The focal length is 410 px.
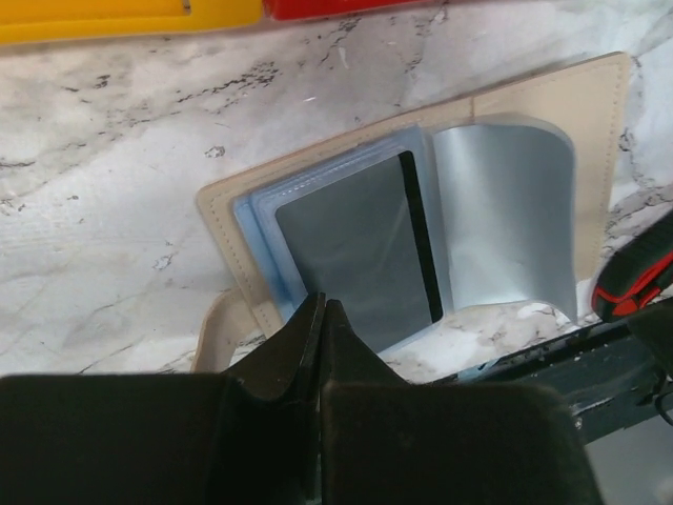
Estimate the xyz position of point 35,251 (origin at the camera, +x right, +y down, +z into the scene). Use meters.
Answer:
(-0.096, -0.002, 0.129)

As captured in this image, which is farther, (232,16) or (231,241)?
(231,241)

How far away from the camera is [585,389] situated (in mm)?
307

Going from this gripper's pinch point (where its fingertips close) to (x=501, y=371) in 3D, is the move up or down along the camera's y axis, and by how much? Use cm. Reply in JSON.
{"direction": "down", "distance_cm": 5.8}

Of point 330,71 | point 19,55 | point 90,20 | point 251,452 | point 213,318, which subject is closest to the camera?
point 251,452

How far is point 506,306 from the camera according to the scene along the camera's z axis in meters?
0.225

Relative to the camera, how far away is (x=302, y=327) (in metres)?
0.109

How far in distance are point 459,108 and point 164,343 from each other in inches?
5.66

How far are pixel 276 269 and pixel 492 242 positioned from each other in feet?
0.307

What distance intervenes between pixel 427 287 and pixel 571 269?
0.061m

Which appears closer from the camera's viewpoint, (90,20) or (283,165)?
(90,20)

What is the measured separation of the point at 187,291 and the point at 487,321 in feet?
0.517

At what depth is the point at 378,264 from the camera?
0.165 meters

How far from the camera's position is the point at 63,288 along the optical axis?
5.42 inches

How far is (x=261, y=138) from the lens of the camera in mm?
136

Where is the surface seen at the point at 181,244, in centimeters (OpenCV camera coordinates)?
(-5.5, -0.5, 14.4)

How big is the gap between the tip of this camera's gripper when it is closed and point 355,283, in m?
0.023

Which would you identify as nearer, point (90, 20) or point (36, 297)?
point (90, 20)

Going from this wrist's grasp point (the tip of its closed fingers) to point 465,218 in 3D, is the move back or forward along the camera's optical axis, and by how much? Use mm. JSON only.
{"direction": "forward", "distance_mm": 23}

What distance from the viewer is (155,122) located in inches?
4.83

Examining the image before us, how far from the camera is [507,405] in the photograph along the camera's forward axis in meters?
0.032

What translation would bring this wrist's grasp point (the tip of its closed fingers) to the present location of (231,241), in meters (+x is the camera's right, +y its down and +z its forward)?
(-0.033, -0.025, 0.001)

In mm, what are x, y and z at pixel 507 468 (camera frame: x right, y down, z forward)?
(12, 15, 29)

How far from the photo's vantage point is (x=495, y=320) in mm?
228

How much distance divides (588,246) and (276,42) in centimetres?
18.2

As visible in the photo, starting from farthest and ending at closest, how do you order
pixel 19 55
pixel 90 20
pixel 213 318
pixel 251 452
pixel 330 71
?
pixel 213 318 > pixel 330 71 > pixel 19 55 > pixel 90 20 > pixel 251 452

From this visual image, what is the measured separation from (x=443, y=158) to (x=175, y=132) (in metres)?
0.096
